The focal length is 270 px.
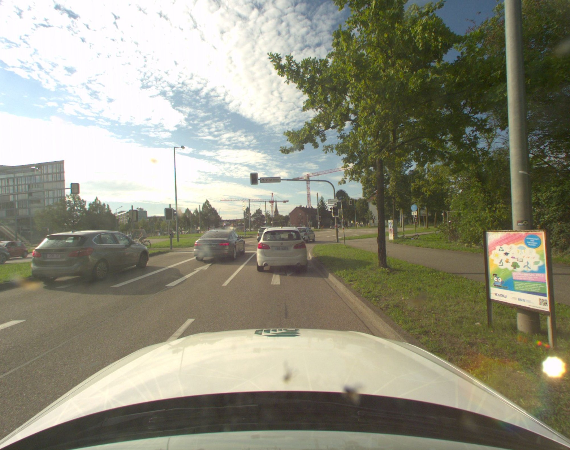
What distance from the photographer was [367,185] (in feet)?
108

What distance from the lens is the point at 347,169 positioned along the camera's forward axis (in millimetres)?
10279

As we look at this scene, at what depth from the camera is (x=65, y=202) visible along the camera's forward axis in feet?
218

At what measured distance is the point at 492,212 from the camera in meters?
10.4

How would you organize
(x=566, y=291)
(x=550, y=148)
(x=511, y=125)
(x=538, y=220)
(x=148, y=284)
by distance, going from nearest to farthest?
1. (x=511, y=125)
2. (x=566, y=291)
3. (x=148, y=284)
4. (x=550, y=148)
5. (x=538, y=220)

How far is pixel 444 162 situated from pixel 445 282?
14.1ft

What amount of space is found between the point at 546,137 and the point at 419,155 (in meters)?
3.03

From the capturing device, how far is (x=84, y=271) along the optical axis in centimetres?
752

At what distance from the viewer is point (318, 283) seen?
7317mm

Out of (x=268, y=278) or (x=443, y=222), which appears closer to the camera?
(x=268, y=278)

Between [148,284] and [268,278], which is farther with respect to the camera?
[268,278]

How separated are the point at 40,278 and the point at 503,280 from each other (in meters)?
10.7

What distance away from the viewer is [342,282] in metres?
6.76

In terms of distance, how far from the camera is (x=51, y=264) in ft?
23.7

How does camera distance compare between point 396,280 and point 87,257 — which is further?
point 87,257

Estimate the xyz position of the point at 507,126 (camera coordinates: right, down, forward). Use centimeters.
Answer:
(274, -120, 352)

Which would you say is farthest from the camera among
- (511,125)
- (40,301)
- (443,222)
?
(443,222)

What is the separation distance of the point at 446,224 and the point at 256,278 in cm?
1388

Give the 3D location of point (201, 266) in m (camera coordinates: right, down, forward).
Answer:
(-3.49, 1.68, 11.19)

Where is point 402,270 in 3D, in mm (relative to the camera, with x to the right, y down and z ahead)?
(3282, 1256, 7846)

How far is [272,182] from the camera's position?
23.7 m

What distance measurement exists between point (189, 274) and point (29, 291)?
411 cm

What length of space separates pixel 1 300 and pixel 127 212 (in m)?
16.0
